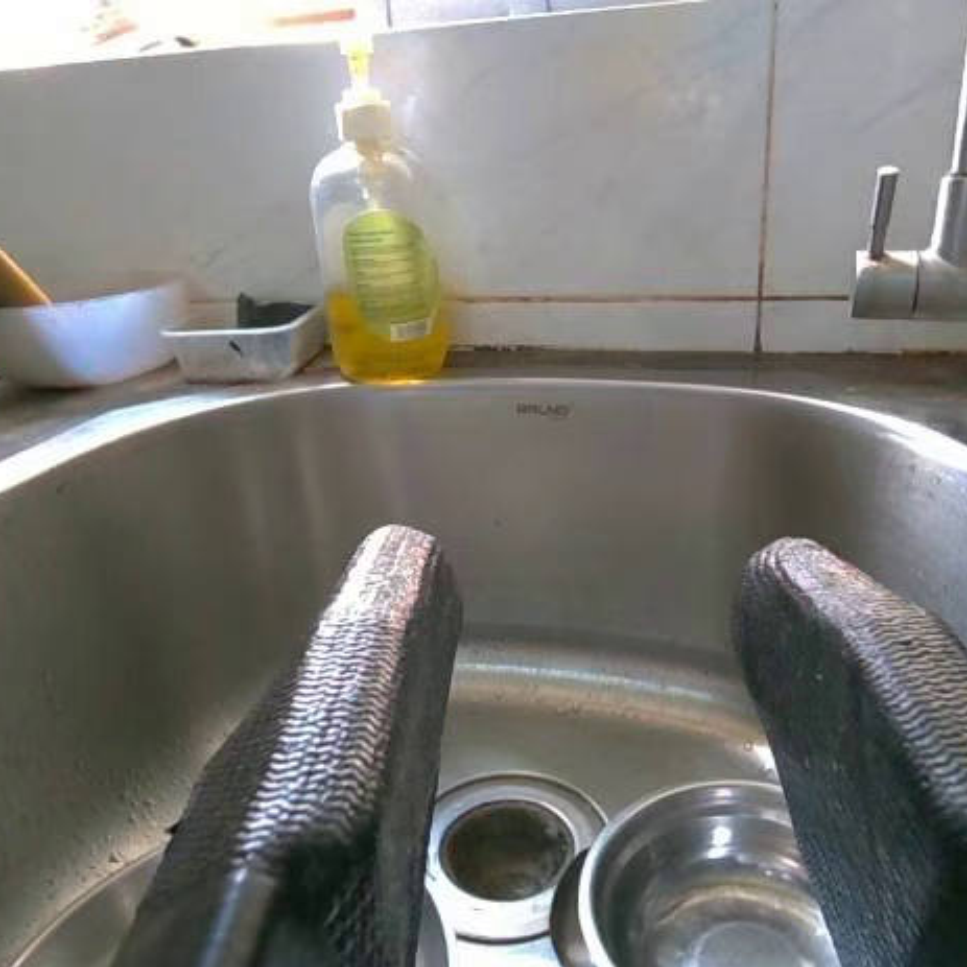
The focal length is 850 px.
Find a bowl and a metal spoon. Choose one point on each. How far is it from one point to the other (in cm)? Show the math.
Bowl: at (103, 339), depth ≈ 49.9 cm
Metal spoon: at (562, 920), depth ≈ 38.2 cm
Difference across the image ≈ 39.0 cm
Depth difference = 49.9 − 38.2 = 11.7 cm
Distance = √(difference across the image² + depth difference²) = √(39.0² + 11.7²) = 40.7 cm
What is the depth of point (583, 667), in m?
0.52
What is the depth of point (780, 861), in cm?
38.1
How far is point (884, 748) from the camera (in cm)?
6.6
